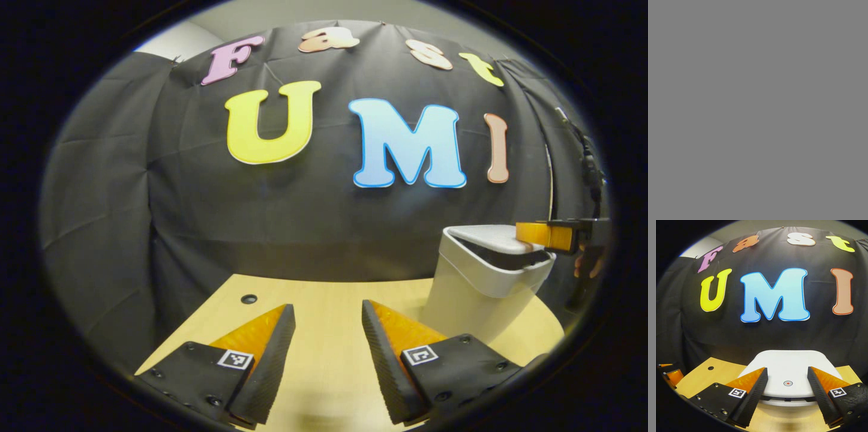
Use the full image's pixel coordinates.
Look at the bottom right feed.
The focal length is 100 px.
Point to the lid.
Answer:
[789, 367]

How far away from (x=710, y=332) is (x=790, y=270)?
26.11 inches

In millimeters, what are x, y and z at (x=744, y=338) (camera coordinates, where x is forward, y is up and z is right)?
(531, -79, -103)

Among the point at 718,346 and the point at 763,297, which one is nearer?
the point at 763,297

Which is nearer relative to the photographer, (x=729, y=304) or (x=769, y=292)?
(x=769, y=292)

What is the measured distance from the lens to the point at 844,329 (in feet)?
1.161

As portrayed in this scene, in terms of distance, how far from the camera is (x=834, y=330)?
1.224 feet

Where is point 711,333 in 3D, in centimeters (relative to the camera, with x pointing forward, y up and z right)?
(61.8, -5.6, -38.0)

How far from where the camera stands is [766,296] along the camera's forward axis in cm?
41.9

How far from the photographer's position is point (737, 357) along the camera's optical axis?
60.6 centimetres

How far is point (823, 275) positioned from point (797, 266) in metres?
0.139

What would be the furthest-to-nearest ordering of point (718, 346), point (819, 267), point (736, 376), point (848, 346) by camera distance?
1. point (718, 346)
2. point (736, 376)
3. point (848, 346)
4. point (819, 267)

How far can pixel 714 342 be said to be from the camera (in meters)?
0.633

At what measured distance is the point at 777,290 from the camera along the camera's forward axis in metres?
0.395

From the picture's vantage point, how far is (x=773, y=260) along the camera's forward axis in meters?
0.389

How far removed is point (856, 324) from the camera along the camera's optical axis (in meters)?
0.319

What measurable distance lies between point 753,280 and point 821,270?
1.136 ft

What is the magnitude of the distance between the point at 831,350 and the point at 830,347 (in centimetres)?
2.6
